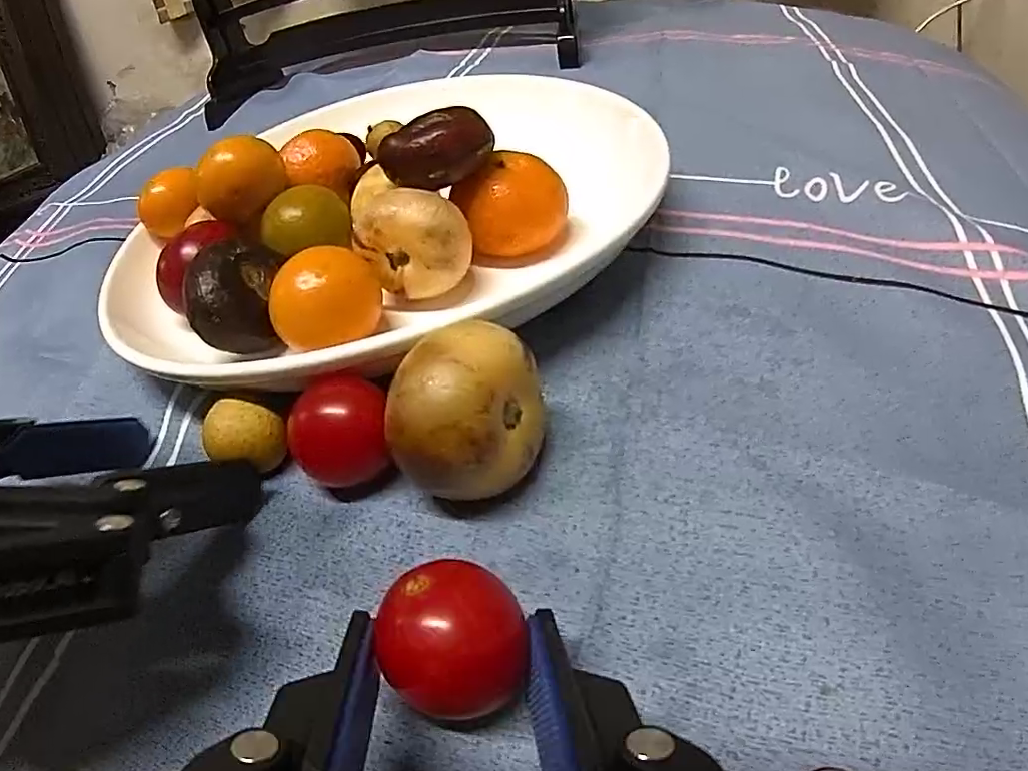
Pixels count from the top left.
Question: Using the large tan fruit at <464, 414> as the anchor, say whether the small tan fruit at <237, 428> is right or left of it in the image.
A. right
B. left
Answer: B.

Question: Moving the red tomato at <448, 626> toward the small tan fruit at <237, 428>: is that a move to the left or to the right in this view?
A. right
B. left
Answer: B.

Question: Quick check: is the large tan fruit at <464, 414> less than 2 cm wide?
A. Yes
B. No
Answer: B.

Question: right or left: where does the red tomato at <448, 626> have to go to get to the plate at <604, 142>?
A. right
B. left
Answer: A.

